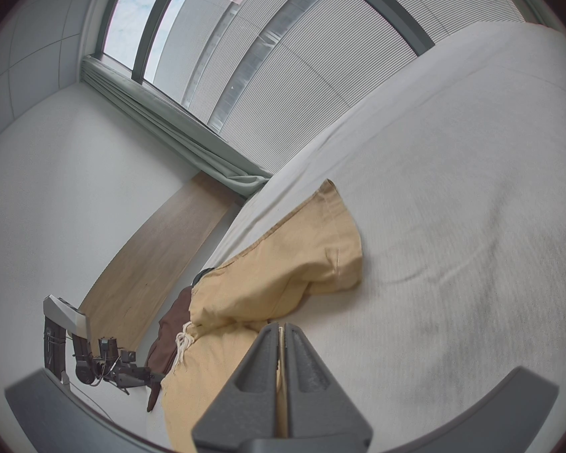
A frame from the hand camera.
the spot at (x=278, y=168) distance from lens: 1260 millimetres
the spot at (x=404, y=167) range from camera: 175 millimetres
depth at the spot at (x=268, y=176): 1277 millimetres
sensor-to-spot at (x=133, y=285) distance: 734 millimetres
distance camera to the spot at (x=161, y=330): 456 millimetres
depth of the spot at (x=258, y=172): 1263 millimetres
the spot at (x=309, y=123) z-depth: 987 millimetres
